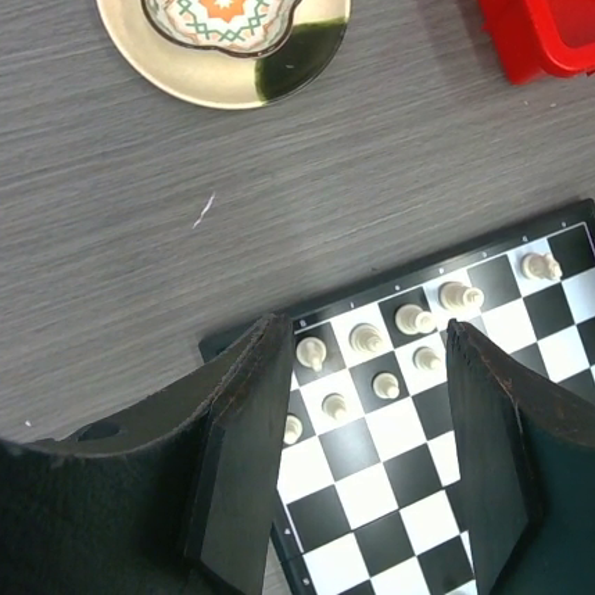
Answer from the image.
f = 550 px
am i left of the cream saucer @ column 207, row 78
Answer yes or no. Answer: No.
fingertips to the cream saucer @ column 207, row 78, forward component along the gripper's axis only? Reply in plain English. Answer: In the pointing direction, the distance still to close between the jaws and the cream saucer @ column 207, row 78 is 22.1 centimeters.
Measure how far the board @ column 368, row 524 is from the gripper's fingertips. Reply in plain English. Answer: From the fingertips, the distance to the board @ column 368, row 524 comes to 23.5 centimeters.
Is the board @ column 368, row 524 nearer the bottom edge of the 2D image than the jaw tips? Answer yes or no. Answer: Yes.
